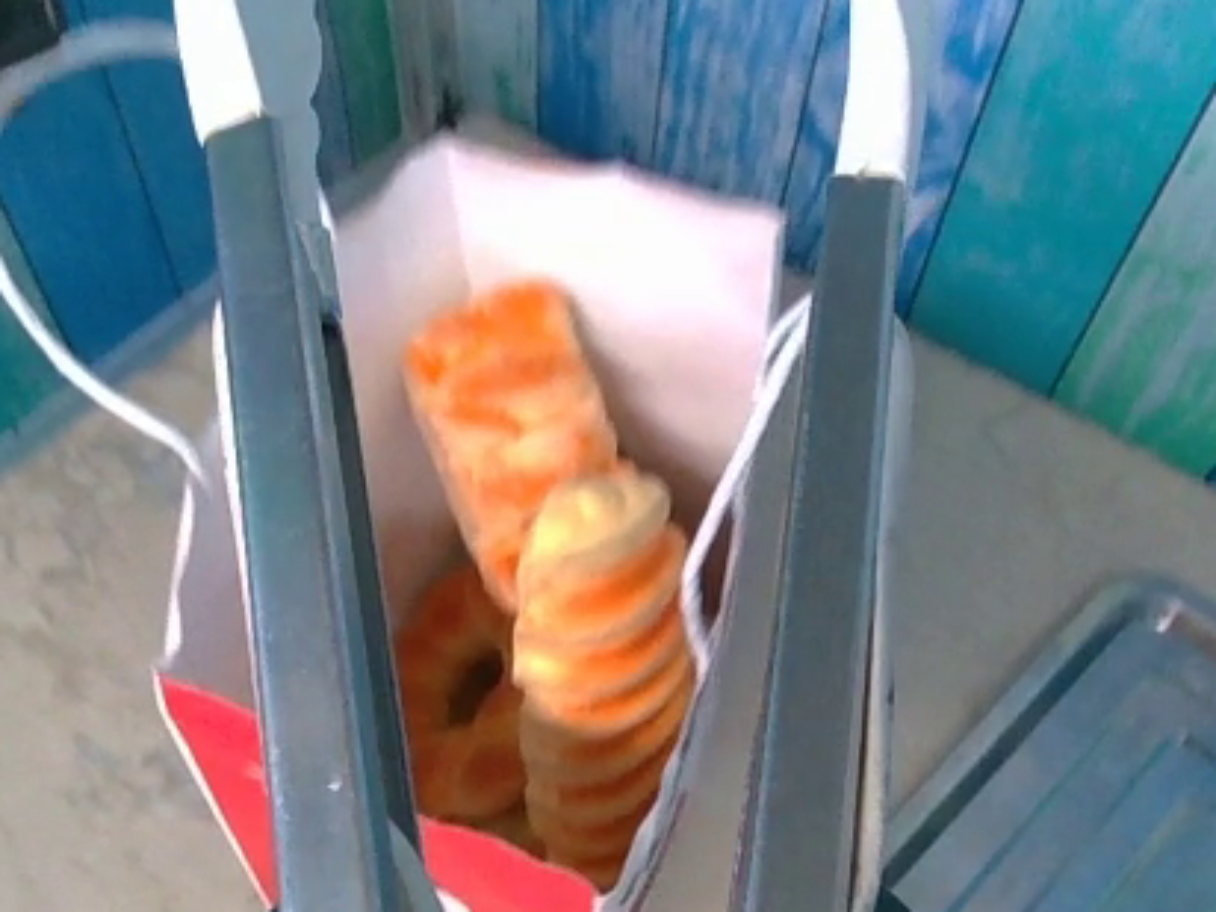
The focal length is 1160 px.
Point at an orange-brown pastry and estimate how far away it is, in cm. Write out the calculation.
Position in the image: (503, 394)
Opposite edges: (441, 473), (603, 410)
Size in pixels = √((603 - 441)² + (473 - 410)²) = 174 px
True size ≈ 5.7 cm
Depth = focal length · true size / size in pixels = 1160 · 5.7 / 174 = 38.0 cm
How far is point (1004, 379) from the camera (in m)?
0.656
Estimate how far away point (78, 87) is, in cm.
59.8
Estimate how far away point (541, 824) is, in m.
0.351
